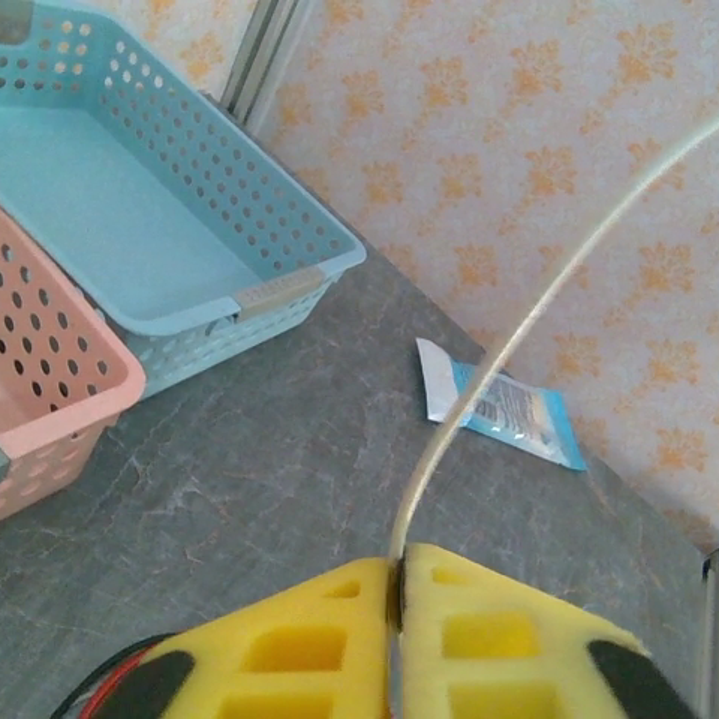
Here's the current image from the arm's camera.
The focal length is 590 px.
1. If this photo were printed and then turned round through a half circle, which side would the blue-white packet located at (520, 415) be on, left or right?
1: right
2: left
2
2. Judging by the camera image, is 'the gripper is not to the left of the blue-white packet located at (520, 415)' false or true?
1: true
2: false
2
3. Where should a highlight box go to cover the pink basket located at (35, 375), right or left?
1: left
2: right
1
